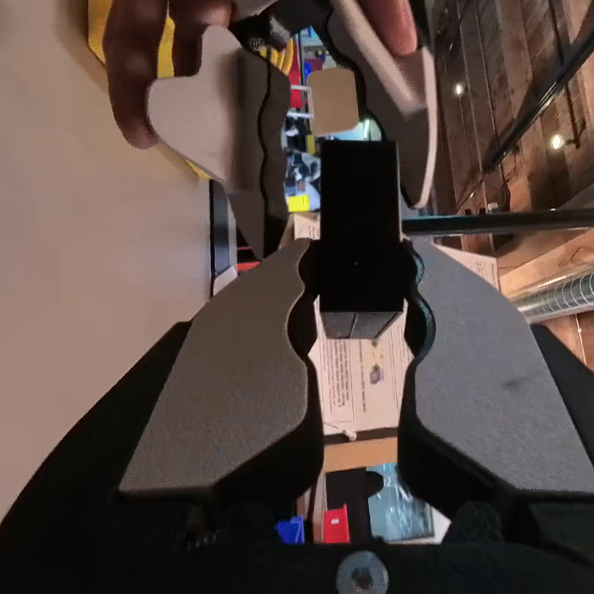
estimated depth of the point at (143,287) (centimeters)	38
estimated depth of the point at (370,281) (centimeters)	12
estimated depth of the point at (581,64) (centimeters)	320
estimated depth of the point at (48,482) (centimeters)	7
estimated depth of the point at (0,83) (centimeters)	22
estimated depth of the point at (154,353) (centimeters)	9
